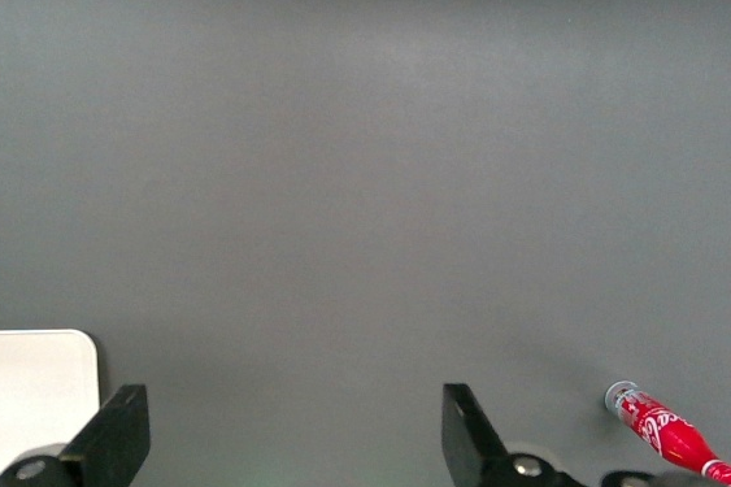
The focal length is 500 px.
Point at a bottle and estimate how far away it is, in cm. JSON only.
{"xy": [674, 438], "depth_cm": 57.0}
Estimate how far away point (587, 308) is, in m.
0.679
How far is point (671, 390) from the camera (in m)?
0.696
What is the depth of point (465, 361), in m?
0.682
